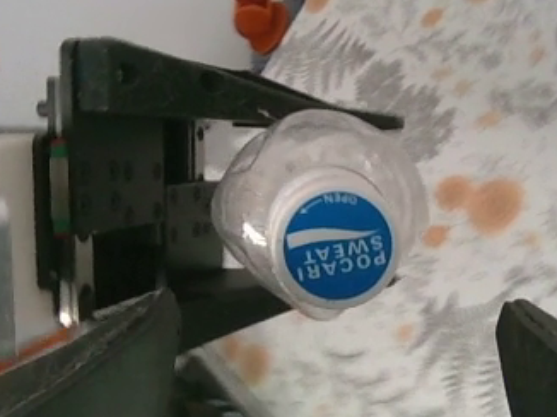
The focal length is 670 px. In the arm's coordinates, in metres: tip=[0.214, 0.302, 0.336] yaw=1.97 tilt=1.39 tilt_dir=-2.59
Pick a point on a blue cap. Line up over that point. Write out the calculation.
Blue cap: pixel (340, 250)
Spot straight below the gripper: (335, 309)
Gap right in the image ≈ 0.006 m
Gap up in the image ≈ 0.012 m
Image right, in the arm's axes = (cos(yaw), sin(yaw)) = (cos(1.97), sin(1.97)) = (-0.389, 0.921)
Image up, in the arm's axes = (-sin(yaw), cos(yaw)) = (-0.921, -0.389)
Move = gap right × image right + gap up × image up = 0.006 × (-0.389, 0.921) + 0.012 × (-0.921, -0.389) = (-0.013, 0.001) m
New position = tip + move = (0.214, 0.302) + (-0.013, 0.001) = (0.201, 0.303) m
Distance to move = √((-0.013)² + 0.001²) = 0.013 m
Already lined up (within 0.02 m)? 0.013 < 0.02, so yes
